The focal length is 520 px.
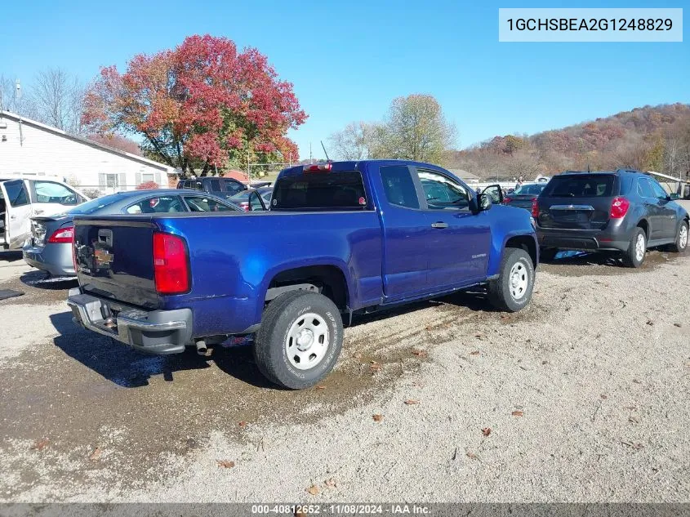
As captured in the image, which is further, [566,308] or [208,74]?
[208,74]

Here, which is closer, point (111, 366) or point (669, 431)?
point (669, 431)

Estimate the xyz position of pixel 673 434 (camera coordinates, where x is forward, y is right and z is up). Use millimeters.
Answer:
(3490, 2223, -1189)

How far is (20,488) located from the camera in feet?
9.67

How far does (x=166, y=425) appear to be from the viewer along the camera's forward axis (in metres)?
3.69

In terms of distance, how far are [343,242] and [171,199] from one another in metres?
4.72

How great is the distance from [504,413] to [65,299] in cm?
651

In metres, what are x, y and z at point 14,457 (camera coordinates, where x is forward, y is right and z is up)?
(3.28, -2.11, -1.27)

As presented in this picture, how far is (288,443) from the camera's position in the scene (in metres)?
3.45

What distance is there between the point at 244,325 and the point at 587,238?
7645 mm

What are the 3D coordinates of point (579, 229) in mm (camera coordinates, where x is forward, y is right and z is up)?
(9516, 4328, 543)

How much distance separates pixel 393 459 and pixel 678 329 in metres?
4.34

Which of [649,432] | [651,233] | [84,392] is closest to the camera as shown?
[649,432]

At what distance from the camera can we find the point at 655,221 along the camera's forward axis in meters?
10.3

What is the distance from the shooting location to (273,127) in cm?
3409

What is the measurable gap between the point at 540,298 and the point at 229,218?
530 centimetres

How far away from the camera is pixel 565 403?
398 centimetres

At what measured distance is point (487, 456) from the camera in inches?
128

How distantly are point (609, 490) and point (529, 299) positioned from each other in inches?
164

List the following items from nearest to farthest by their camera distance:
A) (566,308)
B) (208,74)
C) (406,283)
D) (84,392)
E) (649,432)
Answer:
(649,432) → (84,392) → (406,283) → (566,308) → (208,74)

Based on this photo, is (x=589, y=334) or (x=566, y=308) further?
(x=566, y=308)

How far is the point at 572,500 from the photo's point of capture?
2816mm

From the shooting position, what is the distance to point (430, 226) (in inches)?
210
